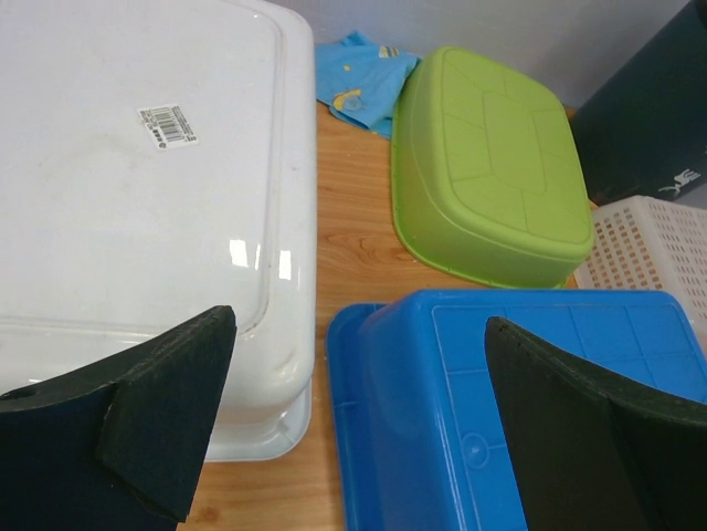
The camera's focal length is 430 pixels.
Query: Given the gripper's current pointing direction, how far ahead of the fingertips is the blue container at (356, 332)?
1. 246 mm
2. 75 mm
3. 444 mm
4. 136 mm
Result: 4. 136 mm
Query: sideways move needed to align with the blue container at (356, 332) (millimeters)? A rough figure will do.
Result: Left: 6 mm.
